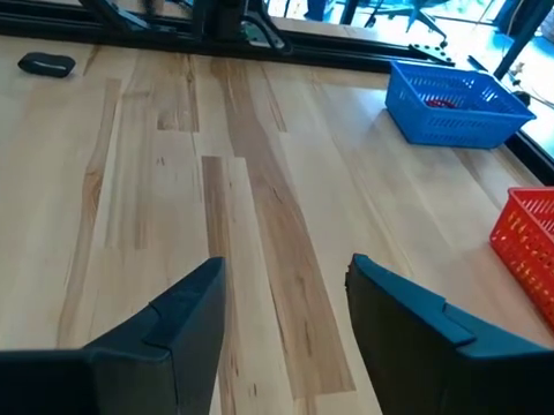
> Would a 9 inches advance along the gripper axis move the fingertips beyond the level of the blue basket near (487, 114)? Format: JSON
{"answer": false}
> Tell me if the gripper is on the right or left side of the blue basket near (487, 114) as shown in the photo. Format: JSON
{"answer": "left"}
